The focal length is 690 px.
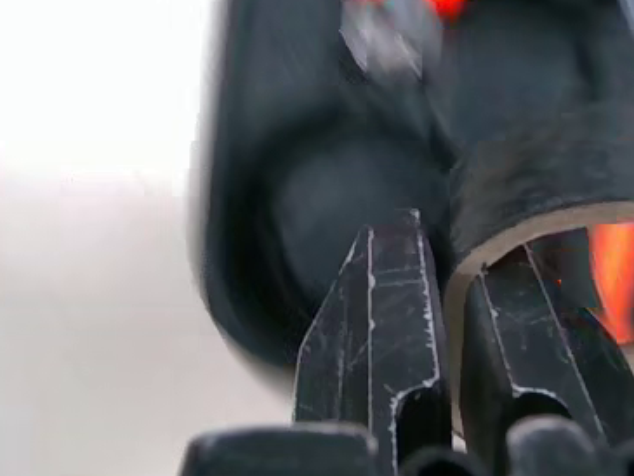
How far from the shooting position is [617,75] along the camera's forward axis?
0.165 m

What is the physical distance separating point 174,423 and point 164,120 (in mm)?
72

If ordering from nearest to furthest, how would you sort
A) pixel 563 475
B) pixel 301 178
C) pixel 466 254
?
1. pixel 563 475
2. pixel 466 254
3. pixel 301 178

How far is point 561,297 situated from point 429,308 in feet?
0.053

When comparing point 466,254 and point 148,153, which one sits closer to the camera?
point 466,254

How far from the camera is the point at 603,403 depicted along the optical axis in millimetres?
61

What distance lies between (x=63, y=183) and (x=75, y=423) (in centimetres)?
5.5

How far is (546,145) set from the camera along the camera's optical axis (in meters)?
0.083

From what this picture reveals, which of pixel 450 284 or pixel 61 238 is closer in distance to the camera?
pixel 450 284

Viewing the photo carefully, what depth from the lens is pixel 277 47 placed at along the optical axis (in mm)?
159

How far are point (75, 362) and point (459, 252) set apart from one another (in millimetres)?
113

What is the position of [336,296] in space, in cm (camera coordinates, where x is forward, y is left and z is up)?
(7.7, -0.2, -0.6)

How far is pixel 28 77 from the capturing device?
17.1 cm

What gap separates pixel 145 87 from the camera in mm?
173

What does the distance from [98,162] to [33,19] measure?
39mm

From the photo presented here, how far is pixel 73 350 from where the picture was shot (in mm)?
164

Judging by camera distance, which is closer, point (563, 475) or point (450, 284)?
point (563, 475)

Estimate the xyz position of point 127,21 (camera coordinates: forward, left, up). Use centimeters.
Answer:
(17.5, 4.7, 5.4)

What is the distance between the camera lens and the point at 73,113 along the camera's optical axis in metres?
0.171

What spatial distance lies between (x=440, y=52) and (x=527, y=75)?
22 mm

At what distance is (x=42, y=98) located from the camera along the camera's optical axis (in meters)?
0.171

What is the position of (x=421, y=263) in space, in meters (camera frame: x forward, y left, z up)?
(0.079, -0.012, -0.003)

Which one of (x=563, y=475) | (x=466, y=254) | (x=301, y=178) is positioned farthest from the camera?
(x=301, y=178)
